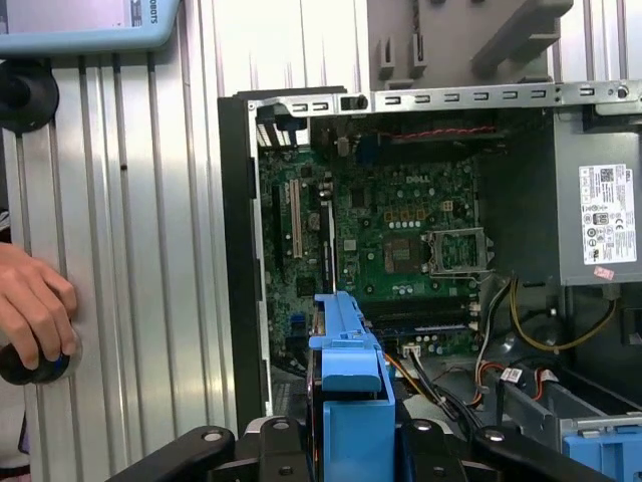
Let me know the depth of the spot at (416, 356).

About 0.419 meters

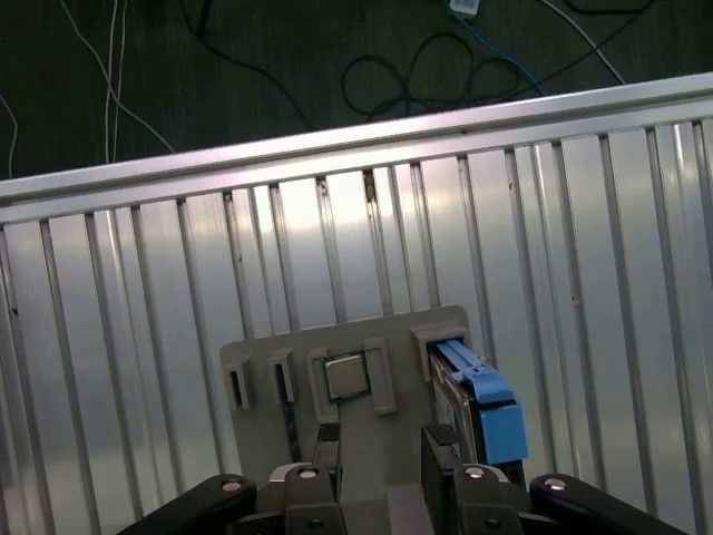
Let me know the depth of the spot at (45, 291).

About 0.375 meters

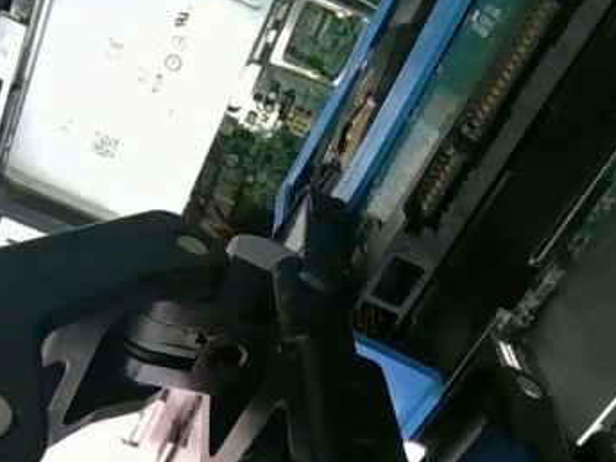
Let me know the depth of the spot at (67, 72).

About 0.295 meters

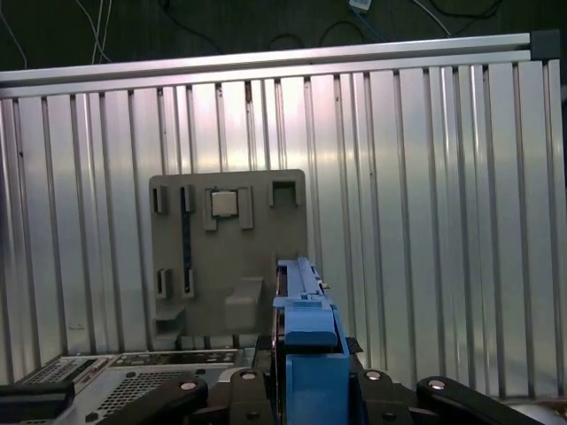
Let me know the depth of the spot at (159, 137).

About 0.475 meters

